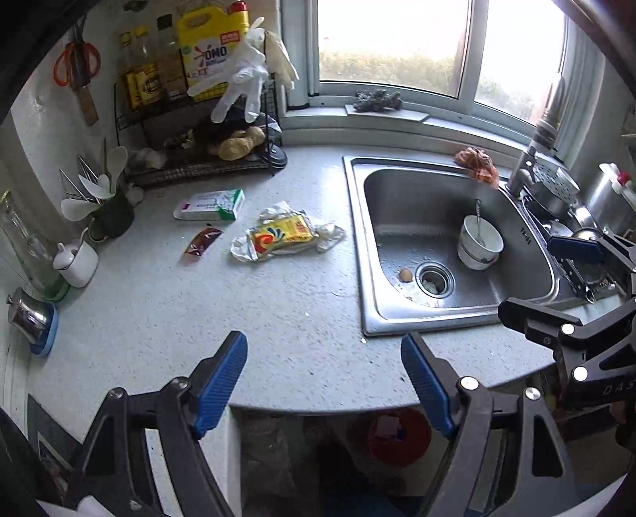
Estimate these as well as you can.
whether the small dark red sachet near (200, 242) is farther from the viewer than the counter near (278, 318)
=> yes
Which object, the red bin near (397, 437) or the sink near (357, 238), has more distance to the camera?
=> red bin
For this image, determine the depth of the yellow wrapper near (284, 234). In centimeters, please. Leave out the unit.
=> 33.4
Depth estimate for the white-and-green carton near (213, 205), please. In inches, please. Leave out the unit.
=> 14.8
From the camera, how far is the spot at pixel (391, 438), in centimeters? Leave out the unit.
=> 68.5
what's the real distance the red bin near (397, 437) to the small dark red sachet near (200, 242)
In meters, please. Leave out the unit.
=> 0.871
